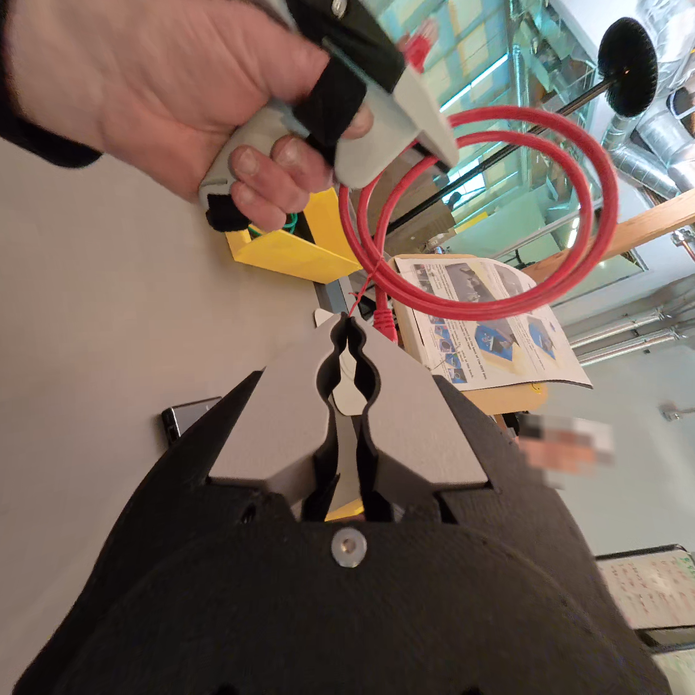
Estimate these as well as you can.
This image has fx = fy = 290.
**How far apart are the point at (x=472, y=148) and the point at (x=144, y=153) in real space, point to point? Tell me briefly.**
My estimate is 6.14 m.

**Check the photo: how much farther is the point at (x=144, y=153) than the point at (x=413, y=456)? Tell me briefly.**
About 0.09 m.

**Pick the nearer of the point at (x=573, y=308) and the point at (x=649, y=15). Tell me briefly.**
The point at (x=649, y=15) is nearer the lens.

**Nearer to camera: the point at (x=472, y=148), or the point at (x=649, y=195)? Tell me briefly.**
That would be the point at (x=649, y=195).

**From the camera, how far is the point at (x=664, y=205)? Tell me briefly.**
2.04 m or so.

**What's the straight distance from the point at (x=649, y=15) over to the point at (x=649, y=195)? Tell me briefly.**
I get 1.58 m.

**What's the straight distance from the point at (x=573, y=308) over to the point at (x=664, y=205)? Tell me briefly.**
1.46 m

